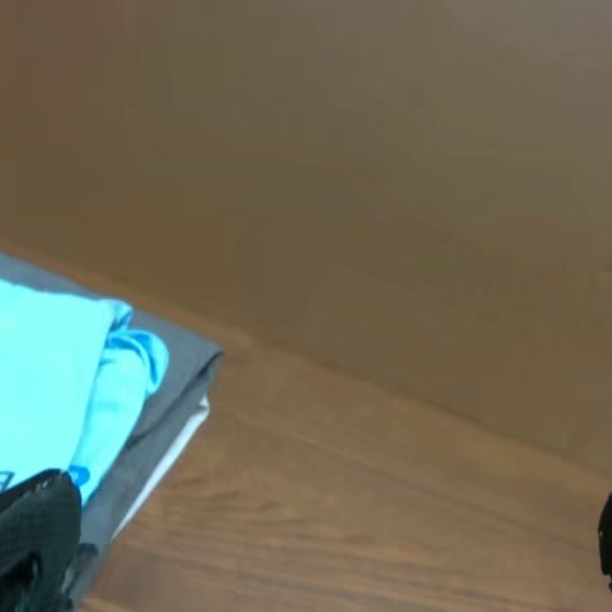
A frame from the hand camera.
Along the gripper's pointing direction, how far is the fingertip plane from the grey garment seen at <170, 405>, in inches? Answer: 9.5 inches.
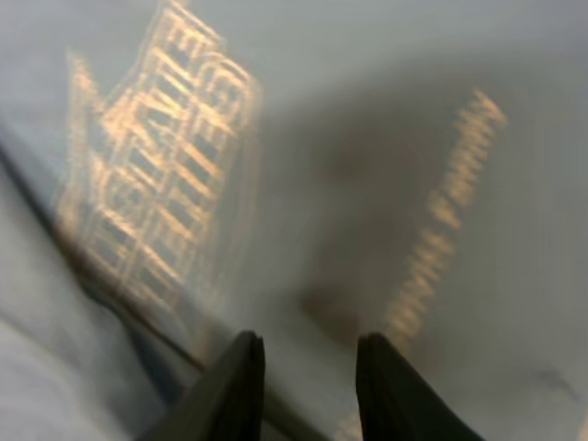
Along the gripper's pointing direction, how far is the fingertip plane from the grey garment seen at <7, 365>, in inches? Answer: 0.8 inches.
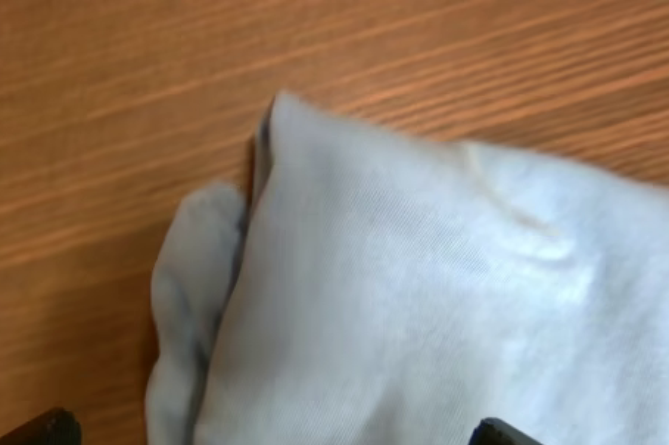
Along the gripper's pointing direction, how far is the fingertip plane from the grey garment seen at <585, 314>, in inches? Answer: 2.4 inches.
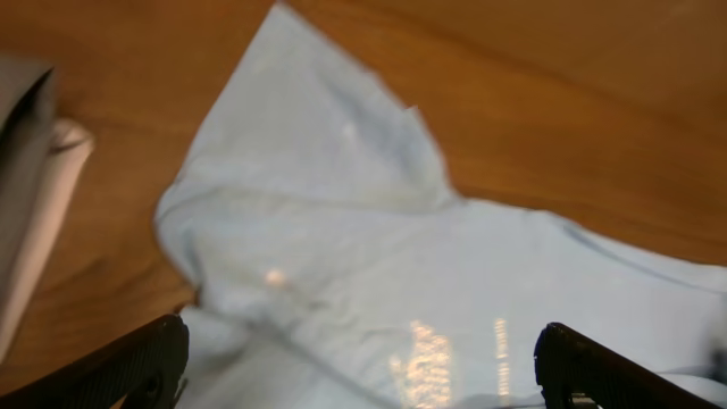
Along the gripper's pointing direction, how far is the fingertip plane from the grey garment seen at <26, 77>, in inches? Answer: 4.2 inches.
